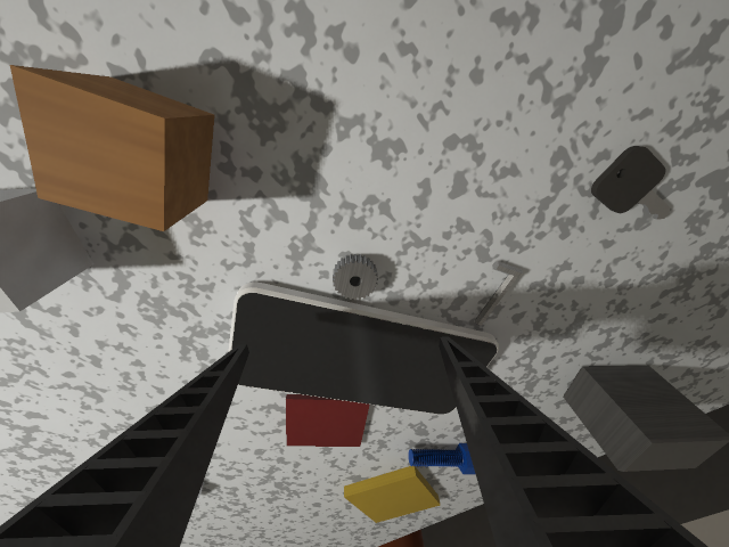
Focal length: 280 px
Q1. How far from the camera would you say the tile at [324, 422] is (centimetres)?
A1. 20.3

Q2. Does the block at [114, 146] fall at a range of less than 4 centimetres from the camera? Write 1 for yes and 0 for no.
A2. 0

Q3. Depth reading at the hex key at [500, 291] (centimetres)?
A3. 15.3

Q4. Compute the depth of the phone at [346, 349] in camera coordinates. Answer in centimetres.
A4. 16.1

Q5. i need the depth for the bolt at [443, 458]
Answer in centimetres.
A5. 22.3

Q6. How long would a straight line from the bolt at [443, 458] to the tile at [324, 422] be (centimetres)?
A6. 10.2

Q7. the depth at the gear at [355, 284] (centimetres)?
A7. 14.2

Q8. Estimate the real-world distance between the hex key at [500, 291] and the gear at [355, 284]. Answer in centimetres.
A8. 7.9

